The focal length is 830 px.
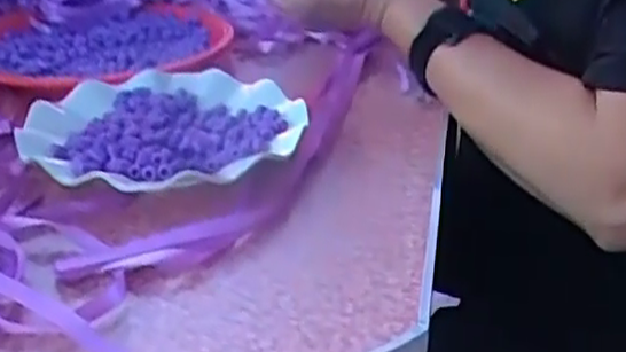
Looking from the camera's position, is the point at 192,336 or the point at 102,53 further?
the point at 102,53

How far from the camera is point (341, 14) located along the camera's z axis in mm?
715

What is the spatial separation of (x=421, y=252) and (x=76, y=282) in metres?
0.18

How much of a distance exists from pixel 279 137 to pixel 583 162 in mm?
197

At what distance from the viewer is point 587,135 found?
529 millimetres

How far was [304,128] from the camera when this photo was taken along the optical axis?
0.55 m

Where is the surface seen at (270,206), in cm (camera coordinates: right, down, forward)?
(-2.5, 1.8, 47.8)

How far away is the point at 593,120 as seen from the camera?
53.0cm

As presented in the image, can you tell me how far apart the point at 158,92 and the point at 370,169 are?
184 mm

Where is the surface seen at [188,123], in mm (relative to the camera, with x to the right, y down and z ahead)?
(-87, -37, 591)

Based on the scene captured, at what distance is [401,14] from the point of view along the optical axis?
2.157 ft

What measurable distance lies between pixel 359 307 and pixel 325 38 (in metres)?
0.45

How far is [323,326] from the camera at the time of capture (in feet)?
1.28

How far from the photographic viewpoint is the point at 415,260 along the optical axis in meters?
0.44

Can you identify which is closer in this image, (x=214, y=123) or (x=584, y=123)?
(x=584, y=123)

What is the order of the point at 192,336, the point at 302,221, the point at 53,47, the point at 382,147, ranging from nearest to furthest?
the point at 192,336 < the point at 302,221 < the point at 382,147 < the point at 53,47

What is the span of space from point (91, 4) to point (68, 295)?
0.46 metres

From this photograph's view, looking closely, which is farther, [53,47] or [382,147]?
[53,47]

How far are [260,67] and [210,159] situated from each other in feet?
0.82

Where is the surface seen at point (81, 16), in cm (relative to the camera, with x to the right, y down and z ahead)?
(-21.8, -15.0, 79.9)

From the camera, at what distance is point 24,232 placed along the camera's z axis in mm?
469

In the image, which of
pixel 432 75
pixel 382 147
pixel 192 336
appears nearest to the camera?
pixel 192 336

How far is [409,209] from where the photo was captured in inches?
19.51
